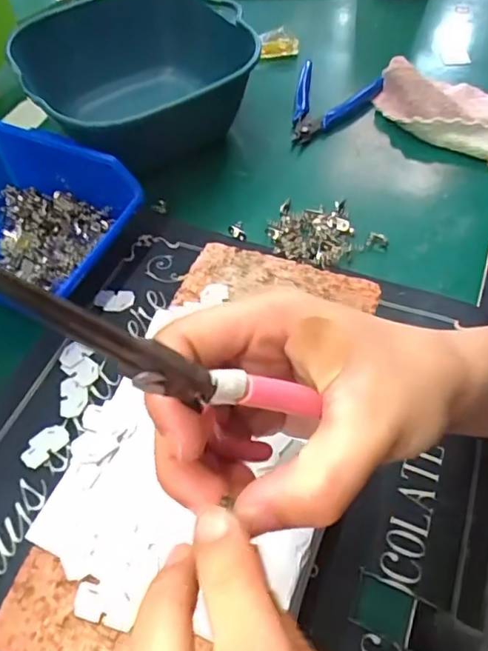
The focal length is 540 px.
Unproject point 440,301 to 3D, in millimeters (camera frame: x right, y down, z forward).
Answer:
(130, -16, 355)

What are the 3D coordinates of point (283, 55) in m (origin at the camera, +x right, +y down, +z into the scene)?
(0.040, -0.273, 0.524)

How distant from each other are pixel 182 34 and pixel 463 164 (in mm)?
269

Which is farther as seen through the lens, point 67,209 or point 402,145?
point 402,145

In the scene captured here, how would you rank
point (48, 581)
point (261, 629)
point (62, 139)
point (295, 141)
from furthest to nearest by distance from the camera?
point (295, 141) → point (62, 139) → point (48, 581) → point (261, 629)

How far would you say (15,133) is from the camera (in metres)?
0.375

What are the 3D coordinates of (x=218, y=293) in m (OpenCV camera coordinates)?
(-0.014, -0.019, 0.304)

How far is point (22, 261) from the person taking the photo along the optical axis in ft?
1.227

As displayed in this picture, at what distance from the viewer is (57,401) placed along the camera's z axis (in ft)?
1.064

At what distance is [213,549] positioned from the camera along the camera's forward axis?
0.463 ft

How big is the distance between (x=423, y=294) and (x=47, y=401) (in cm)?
24.9

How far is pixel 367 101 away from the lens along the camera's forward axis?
1.562 ft

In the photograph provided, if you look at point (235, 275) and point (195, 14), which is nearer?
point (235, 275)

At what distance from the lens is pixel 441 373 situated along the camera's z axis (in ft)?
0.593

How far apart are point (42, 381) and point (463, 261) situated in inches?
11.51

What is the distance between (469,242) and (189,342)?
291 millimetres

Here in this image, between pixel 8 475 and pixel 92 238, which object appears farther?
pixel 92 238

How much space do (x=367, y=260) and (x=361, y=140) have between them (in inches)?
5.85

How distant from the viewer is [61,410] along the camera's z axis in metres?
0.320

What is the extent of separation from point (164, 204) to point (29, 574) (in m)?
0.264

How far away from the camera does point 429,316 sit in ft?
1.141

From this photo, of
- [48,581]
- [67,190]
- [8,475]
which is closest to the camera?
[48,581]

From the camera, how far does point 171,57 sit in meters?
0.469
